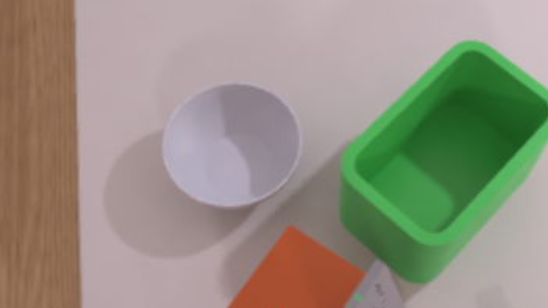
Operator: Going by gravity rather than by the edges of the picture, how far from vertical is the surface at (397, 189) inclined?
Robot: 90°
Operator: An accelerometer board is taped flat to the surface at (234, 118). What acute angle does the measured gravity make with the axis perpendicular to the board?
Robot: 49°
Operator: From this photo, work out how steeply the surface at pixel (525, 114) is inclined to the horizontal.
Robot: 90°
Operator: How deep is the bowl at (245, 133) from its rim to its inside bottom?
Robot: 41 millimeters
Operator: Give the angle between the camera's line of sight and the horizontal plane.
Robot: 64°
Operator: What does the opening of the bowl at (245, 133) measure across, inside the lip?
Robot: 103 millimeters
